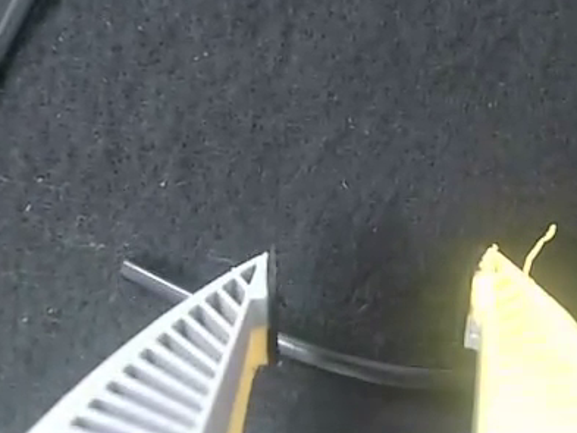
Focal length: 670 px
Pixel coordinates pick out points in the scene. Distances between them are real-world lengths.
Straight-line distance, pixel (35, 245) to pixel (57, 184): 1.5 cm.
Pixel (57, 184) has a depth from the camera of 16.3 cm.
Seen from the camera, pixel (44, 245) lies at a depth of 16.1 cm.
